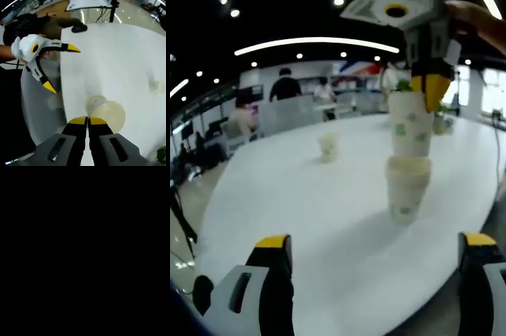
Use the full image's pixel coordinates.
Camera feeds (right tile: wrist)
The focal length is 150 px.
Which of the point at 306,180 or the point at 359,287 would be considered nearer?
the point at 359,287

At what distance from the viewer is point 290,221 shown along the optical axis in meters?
0.273

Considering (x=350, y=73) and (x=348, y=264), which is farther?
(x=350, y=73)

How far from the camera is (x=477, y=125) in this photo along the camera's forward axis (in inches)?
39.54

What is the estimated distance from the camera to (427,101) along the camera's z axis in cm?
13.9

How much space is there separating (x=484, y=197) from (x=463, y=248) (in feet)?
0.989

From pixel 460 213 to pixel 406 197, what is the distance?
14.5 cm

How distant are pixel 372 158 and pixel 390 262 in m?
0.354

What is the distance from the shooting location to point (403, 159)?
7.33 inches

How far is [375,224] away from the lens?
0.789 ft

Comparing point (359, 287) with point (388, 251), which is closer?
point (359, 287)

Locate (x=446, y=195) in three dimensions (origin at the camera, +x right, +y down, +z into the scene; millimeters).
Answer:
(238, 62, 265)

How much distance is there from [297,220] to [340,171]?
0.648ft

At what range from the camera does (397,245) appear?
193 millimetres

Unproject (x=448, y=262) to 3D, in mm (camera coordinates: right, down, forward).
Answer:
(151, 140, 137)

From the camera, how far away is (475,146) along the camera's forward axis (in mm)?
498

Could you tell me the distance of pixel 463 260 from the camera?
0.055 m
